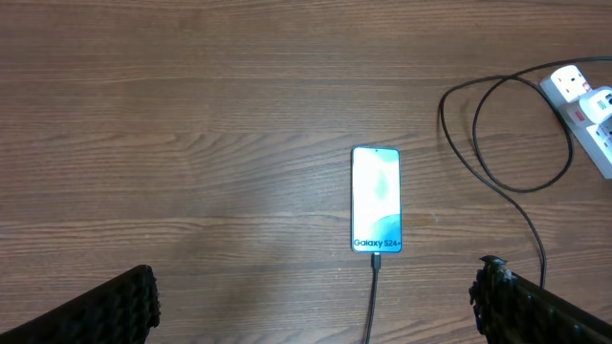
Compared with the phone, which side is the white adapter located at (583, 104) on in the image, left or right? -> Right.
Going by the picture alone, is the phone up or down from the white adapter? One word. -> Down.
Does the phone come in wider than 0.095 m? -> No.
